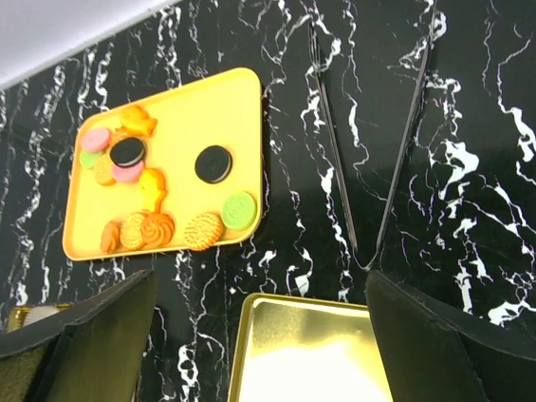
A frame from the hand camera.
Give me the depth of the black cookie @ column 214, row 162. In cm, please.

44.0cm

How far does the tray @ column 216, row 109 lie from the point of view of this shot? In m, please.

0.472m

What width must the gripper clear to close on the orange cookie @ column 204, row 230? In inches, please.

1.9in

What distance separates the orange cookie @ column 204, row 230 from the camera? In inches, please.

16.2in

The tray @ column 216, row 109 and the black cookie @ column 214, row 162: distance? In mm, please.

80mm

